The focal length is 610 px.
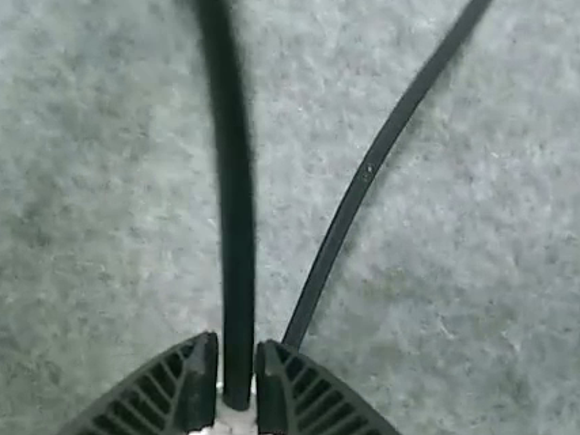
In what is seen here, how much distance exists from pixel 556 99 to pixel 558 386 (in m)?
0.083

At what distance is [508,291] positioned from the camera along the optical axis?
0.174 meters

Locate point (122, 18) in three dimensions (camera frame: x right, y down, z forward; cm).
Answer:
(-5.5, -6.5, 20.5)

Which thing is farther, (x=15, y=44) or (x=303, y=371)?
(x=15, y=44)

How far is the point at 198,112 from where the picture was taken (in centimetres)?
19.5

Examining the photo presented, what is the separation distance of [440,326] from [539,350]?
1.07 inches

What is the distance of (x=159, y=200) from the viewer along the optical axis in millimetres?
190

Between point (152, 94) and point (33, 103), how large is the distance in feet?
0.132

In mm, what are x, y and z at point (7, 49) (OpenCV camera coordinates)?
(-94, -56, 208)

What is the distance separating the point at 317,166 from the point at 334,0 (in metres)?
0.054

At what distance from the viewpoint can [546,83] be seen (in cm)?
18.6

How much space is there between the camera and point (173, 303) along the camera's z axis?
0.601 feet

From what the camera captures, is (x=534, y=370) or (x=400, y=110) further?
(x=400, y=110)

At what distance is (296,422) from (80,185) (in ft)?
0.404

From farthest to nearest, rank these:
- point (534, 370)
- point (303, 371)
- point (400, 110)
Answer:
point (400, 110), point (534, 370), point (303, 371)

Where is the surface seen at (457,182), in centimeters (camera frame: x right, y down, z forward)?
(4.9, -1.0, 18.2)

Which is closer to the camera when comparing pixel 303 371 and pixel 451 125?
pixel 303 371

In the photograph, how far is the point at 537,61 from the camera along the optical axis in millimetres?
188

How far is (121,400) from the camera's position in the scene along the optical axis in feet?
0.331

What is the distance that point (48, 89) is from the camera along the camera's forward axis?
0.203m

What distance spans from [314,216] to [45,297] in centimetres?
8.7

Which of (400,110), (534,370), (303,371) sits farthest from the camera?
(400,110)

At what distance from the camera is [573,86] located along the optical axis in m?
0.185
